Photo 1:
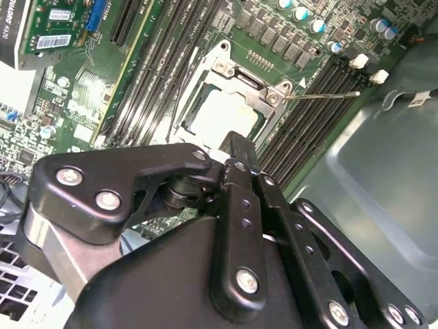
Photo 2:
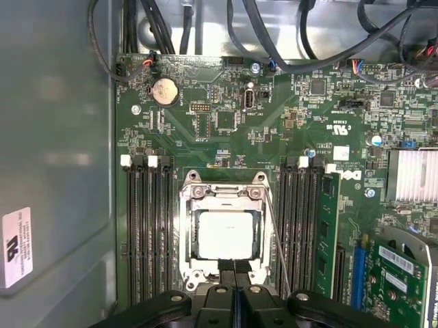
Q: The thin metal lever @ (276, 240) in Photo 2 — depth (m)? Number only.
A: 0.230
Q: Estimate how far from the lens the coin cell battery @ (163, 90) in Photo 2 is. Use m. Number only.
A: 0.213
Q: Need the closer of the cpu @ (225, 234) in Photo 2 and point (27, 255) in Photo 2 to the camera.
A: point (27, 255) in Photo 2
